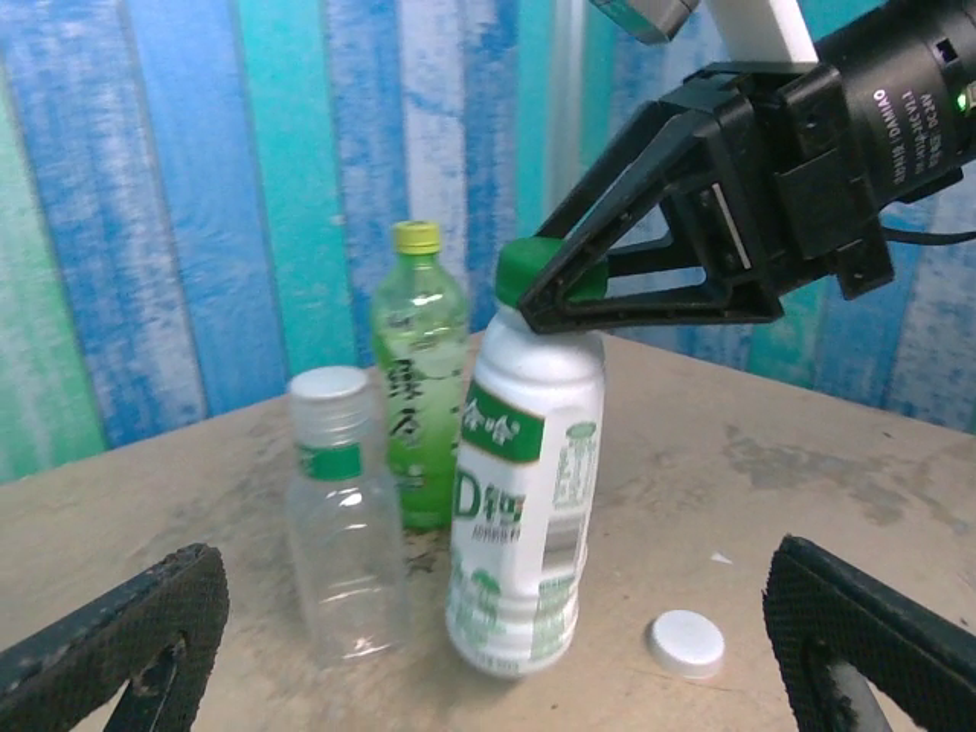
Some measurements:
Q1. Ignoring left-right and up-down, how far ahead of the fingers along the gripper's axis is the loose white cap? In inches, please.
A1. 6.1

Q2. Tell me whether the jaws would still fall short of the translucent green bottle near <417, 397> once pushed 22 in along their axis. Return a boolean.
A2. false

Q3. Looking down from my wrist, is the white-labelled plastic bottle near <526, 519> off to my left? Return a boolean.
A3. false

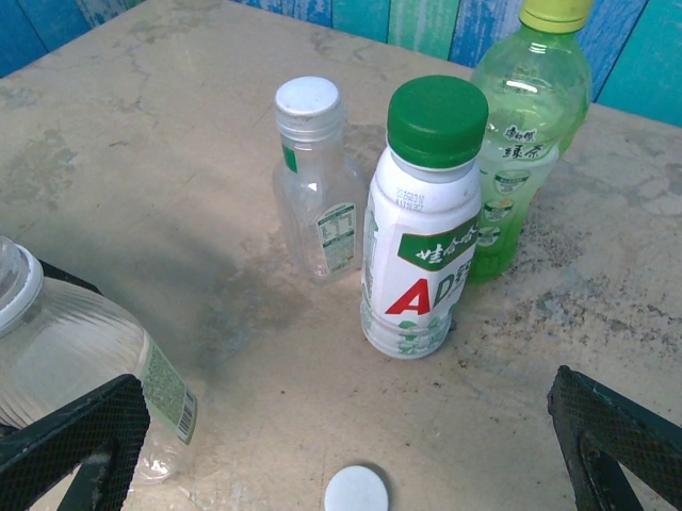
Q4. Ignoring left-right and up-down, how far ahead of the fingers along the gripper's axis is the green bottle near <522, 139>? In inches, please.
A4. 6.1

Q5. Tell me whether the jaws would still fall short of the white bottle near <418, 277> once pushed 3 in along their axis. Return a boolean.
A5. true

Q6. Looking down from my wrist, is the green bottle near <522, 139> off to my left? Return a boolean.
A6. false

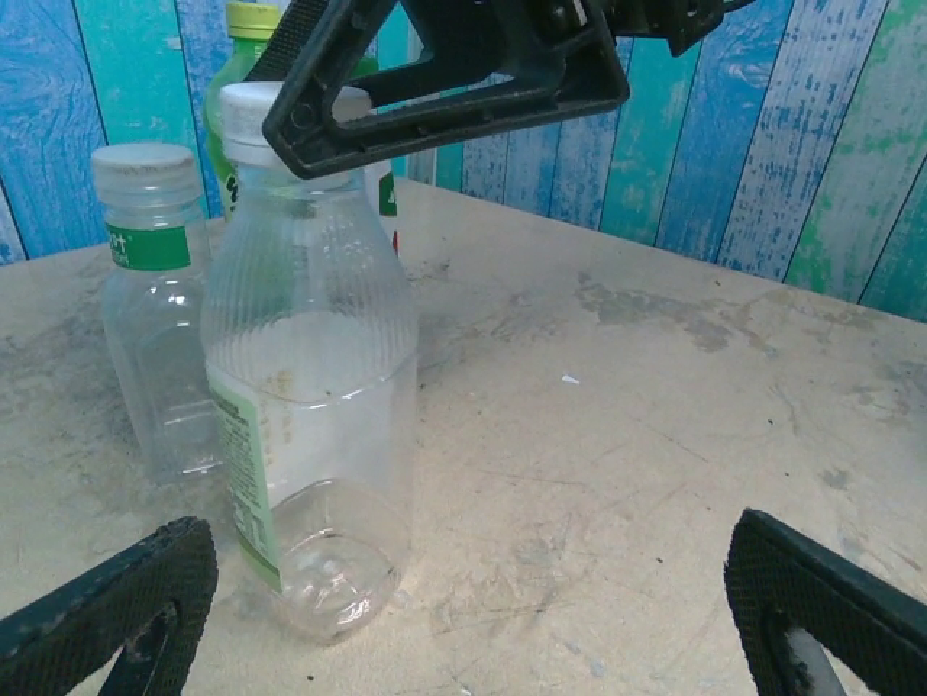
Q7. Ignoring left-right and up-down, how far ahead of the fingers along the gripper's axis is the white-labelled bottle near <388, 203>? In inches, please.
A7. 9.2

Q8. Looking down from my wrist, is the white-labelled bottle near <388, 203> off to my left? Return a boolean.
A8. true

